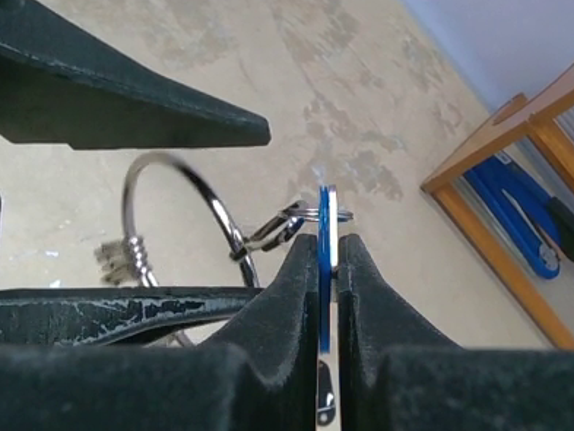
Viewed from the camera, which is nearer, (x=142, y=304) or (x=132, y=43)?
(x=142, y=304)

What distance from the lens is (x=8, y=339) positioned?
111 mm

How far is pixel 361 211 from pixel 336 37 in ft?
0.628

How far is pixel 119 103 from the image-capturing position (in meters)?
0.143

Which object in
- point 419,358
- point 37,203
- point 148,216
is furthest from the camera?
point 148,216

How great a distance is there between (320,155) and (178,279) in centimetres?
17.6

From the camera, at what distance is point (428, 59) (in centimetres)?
63.0

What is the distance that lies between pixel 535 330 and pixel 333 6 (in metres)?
0.394

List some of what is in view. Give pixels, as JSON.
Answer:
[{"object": "keyring", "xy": [159, 159]}, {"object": "blue-headed key", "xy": [324, 218]}]

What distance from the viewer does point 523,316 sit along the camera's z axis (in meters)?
0.559

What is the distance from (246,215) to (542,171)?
35.8cm

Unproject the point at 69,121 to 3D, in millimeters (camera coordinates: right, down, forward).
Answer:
(-57, -25, 153)

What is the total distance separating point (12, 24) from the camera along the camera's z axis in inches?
4.76

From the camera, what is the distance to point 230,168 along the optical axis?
48.8 cm

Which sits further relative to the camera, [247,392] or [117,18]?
[117,18]

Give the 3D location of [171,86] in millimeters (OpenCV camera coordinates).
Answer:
(-29, -33, 149)

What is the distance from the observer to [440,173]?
1.729 feet

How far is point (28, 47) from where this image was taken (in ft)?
0.403
